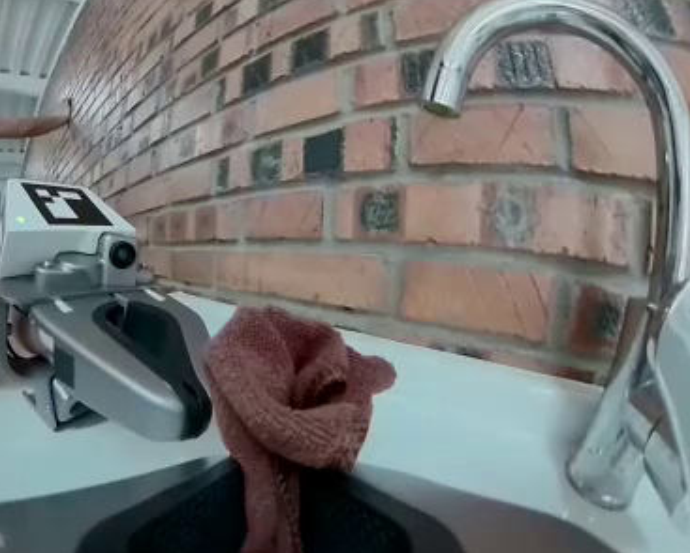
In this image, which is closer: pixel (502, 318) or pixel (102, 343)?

pixel (102, 343)

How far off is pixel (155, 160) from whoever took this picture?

424 millimetres

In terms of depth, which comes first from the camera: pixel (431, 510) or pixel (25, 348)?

pixel (431, 510)

